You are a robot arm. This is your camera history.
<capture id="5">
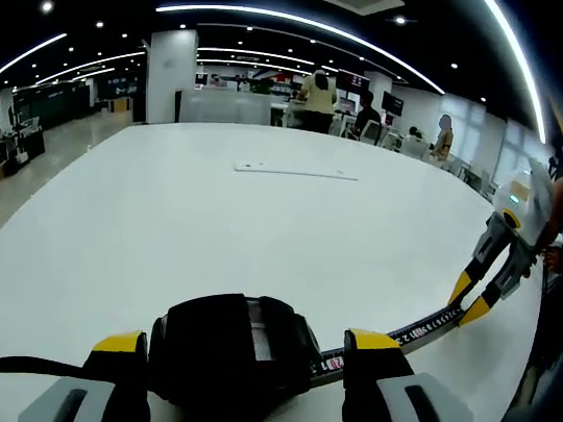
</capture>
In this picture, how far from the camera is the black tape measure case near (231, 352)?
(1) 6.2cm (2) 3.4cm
(1) 6.2cm
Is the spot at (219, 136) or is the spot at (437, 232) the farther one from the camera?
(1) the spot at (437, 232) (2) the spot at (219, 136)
(2) the spot at (219, 136)
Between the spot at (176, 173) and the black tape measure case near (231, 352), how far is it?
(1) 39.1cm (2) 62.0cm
(1) 39.1cm
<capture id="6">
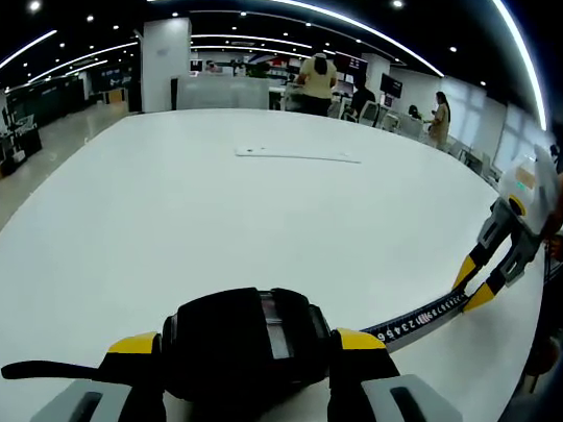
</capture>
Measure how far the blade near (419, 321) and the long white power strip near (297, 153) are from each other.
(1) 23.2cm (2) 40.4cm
(2) 40.4cm
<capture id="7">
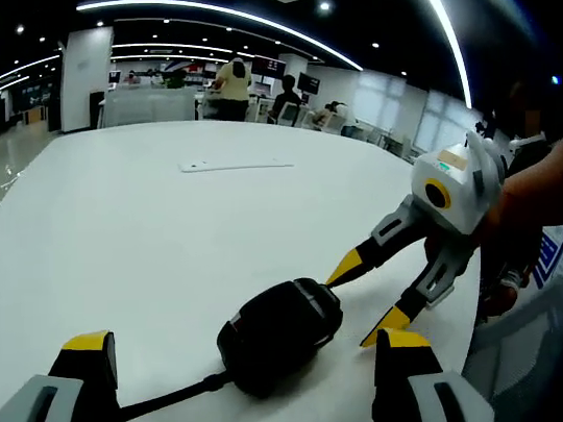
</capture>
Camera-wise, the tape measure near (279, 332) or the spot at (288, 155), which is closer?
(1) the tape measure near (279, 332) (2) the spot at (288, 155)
(1) the tape measure near (279, 332)
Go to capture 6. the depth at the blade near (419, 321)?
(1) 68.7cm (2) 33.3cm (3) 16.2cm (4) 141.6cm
(3) 16.2cm
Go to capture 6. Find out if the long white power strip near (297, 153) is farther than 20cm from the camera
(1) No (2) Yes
(2) Yes
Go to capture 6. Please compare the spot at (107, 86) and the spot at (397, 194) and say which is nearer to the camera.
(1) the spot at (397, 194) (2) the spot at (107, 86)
(1) the spot at (397, 194)
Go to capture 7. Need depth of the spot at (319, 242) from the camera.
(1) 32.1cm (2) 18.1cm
(1) 32.1cm
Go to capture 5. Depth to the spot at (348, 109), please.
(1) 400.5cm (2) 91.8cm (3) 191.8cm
(1) 400.5cm
